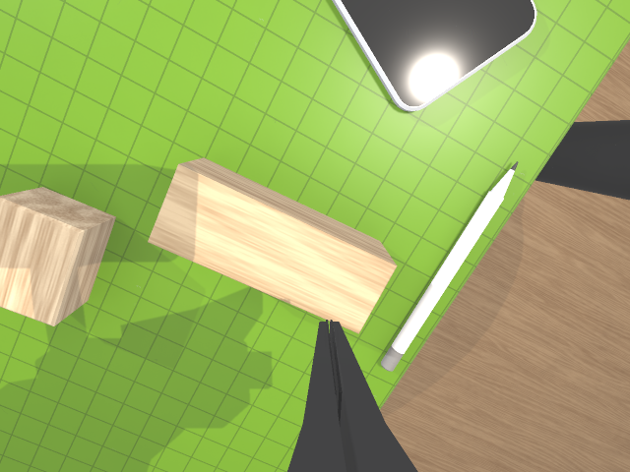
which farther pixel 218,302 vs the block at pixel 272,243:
pixel 218,302
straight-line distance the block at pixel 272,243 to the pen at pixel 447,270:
10.4 cm
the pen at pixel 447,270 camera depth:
22.0 cm
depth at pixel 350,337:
23.8 cm
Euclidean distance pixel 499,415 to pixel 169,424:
110.3 cm
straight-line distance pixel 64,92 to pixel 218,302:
13.5 cm
